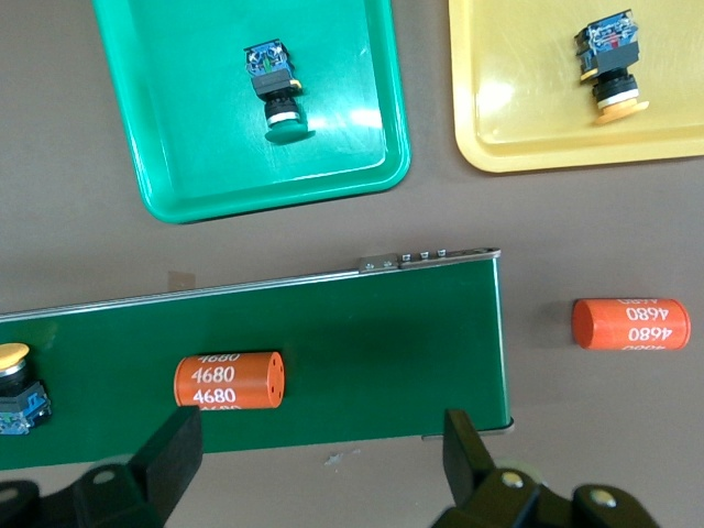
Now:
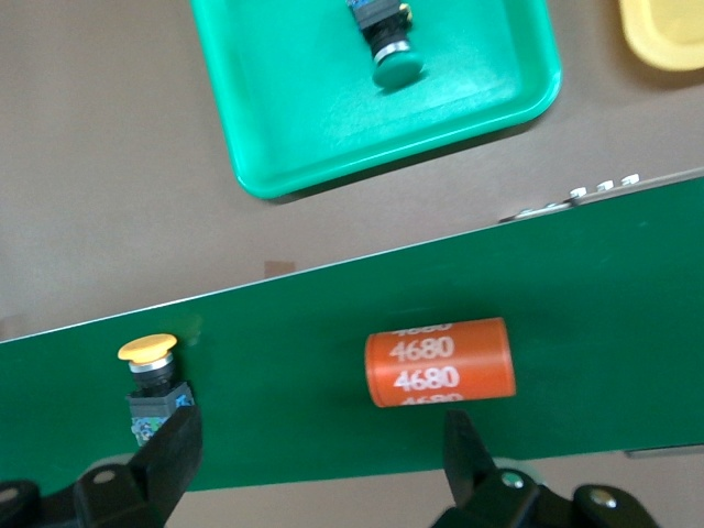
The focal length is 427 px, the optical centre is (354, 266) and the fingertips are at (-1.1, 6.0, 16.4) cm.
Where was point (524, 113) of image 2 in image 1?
[382, 183]
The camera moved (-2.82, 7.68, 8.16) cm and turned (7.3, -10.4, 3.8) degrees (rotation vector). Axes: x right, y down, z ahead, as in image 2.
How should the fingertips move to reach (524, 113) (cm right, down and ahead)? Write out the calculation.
Match in image 1: (382, 183)
Lens distortion: small
With the camera's turn undone = (382, 183) rotated by (-7.3, 10.4, -3.8) degrees = (457, 233)
Shift in y = 233 − 113 = 120 px
Pixels from centre = 233 − 266 = -33 px
Depth = (focal length × move down − pixels from centre × move ahead) / shift = (427 × 7.68 − (-33) × 8.16) / 120 = (3279.36 − (-269.28)) / 120 = 3548.64 / 120 = 29.6 cm
Right of the camera = (x − centre x) × depth / focal length = (524 − 354) × 29.6 / 427 = 11.8 cm
Down from the camera = (y − centre y) × depth / focal length = (113 − 266) × 29.6 / 427 = -10.6 cm
Offset = (right, down, depth) − fingertips = (11.8, -10.6, 29.6) − (-1.1, 6.0, 16.4) = (12.9, -16.6, 13.2) cm
Is that point where the fingertips would close? no
